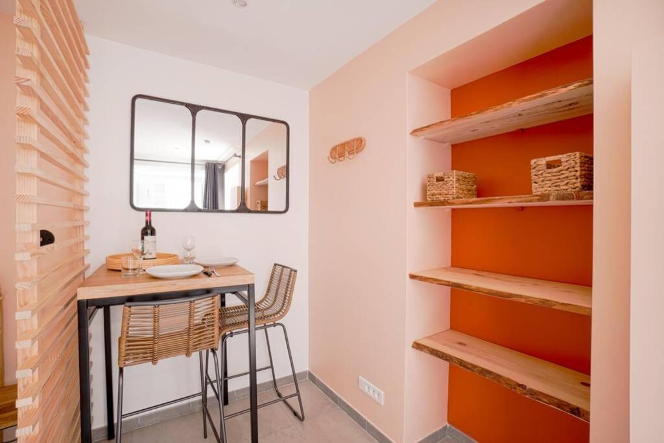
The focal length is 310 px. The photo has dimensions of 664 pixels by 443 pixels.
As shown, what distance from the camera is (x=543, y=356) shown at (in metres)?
1.55

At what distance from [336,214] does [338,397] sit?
1.38 m

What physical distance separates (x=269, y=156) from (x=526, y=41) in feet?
6.04

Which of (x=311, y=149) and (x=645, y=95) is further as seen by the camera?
(x=311, y=149)

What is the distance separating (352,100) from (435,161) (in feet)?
2.53

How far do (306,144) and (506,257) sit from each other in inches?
71.8

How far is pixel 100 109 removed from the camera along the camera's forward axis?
202cm

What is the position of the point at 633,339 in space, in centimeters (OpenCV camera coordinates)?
(79, 31, 82)

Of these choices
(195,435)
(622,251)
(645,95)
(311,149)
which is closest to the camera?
(645,95)

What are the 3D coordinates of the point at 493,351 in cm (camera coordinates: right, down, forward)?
(85, 69, 165)

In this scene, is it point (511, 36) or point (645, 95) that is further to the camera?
point (511, 36)

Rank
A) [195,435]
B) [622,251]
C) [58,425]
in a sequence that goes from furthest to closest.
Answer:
[195,435]
[58,425]
[622,251]

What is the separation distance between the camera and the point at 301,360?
2.74 m

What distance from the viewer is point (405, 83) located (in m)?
1.82

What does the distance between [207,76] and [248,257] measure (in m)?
1.41

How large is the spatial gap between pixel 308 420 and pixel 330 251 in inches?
47.1

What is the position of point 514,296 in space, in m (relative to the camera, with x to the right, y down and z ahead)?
(0.76, 0.31, 1.31)

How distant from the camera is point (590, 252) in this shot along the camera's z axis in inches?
54.7

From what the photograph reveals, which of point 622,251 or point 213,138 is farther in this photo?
point 213,138

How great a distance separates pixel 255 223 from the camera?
2.54m

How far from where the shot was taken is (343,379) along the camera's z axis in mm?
2320

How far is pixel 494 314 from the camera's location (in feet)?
5.81

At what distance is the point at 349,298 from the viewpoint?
229cm
